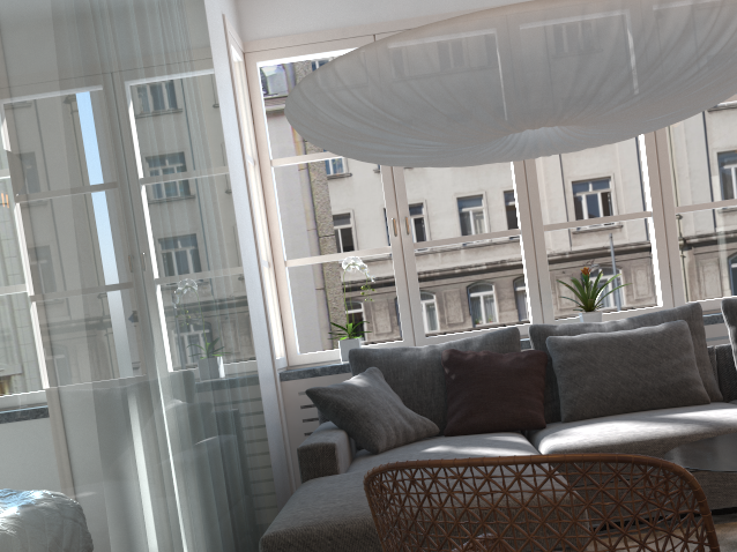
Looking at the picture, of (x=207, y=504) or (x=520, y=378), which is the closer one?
(x=207, y=504)

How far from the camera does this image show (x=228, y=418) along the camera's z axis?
3.71 m

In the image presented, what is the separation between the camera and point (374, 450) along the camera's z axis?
13.9 feet

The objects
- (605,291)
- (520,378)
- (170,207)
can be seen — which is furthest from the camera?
(605,291)

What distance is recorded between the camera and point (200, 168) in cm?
393

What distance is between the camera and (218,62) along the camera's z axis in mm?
4738

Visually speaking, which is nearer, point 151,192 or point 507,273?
point 151,192

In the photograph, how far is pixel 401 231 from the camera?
546 cm

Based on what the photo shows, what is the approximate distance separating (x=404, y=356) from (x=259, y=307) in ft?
2.36

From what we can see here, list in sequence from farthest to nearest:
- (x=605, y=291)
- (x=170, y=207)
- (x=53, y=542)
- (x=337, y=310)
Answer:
(x=337, y=310) → (x=605, y=291) → (x=170, y=207) → (x=53, y=542)

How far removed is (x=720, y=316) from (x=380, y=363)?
5.63ft

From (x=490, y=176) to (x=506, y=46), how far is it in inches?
2309

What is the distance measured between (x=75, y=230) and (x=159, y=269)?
2.35ft

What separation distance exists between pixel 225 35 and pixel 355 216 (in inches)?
2294

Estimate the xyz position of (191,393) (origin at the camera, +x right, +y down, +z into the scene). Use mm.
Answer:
(-557, 367, 3201)

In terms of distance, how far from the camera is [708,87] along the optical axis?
9.20ft

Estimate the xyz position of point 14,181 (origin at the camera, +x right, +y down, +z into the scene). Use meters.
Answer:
(-0.69, -0.18, 2.04)

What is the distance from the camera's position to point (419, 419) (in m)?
4.50

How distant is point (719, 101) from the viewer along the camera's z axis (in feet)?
10.1

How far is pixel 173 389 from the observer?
2994mm

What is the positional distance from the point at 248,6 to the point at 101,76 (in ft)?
9.57

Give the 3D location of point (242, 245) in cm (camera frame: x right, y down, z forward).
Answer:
(-56, -13, 461)
